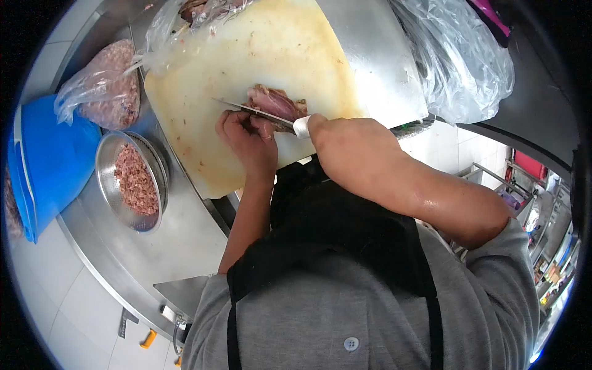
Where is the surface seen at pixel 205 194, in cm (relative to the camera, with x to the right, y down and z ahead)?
(-20.6, 0.4, 39.5)

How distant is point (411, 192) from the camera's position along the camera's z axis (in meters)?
0.157

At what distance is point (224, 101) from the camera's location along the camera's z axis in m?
0.307

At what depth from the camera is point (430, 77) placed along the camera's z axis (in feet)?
0.930

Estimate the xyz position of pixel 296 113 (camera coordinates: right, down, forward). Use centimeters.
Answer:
(-0.1, -13.7, 30.9)

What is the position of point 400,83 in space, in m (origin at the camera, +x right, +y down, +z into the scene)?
(0.230, -0.240, 0.322)

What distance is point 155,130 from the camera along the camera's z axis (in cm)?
34.0

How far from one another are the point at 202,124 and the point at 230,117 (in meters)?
0.096

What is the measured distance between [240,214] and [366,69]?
1.244ft

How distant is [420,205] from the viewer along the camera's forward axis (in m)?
0.157

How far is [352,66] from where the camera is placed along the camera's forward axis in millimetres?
302

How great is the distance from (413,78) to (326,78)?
0.221 meters

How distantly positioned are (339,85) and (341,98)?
2.5 cm

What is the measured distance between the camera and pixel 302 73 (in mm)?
292

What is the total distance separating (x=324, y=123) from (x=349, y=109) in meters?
0.171

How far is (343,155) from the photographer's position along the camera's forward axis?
181mm

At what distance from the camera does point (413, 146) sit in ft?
4.013
